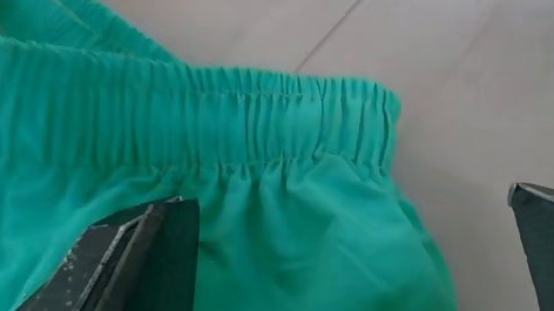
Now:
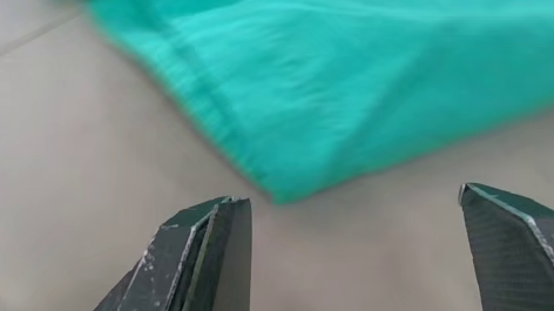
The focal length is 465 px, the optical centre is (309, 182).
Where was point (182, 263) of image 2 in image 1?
on the gripper
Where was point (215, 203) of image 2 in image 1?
on the gripper
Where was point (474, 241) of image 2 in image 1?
on the gripper
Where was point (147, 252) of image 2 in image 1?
on the gripper
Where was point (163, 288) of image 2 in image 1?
on the gripper
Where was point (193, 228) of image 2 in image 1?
on the gripper
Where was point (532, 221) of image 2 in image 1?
on the gripper
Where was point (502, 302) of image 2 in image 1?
on the gripper
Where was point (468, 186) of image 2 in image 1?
on the gripper
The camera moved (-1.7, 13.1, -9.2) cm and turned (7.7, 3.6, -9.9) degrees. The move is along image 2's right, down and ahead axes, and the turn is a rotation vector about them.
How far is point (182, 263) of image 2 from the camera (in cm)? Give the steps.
In image 1: it moves with the camera, so can't triangulate
Estimated depth ≈ 6.5 cm
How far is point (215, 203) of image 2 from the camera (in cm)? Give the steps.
In image 1: it moves with the camera, so can't triangulate
Estimated depth ≈ 8.0 cm
